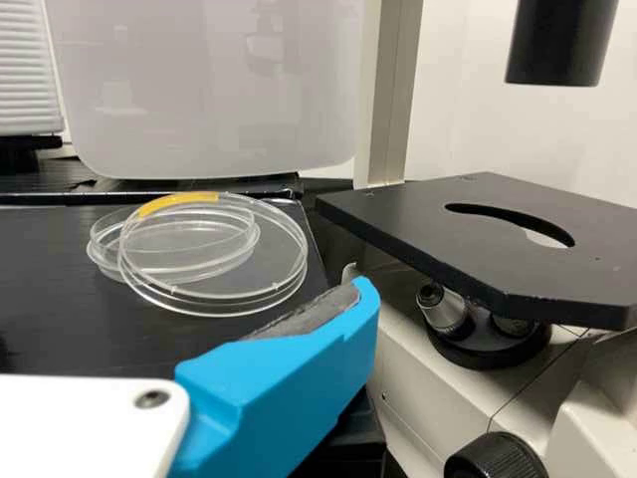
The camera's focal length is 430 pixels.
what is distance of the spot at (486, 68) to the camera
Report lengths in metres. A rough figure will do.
0.94 m
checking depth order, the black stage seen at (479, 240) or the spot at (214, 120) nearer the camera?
the black stage seen at (479, 240)
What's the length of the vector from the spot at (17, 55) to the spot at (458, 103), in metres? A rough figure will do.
0.88 m
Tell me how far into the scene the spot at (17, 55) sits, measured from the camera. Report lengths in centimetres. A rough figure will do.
43 cm
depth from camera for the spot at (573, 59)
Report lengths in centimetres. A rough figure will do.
22 cm
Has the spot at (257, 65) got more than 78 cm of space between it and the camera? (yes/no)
no
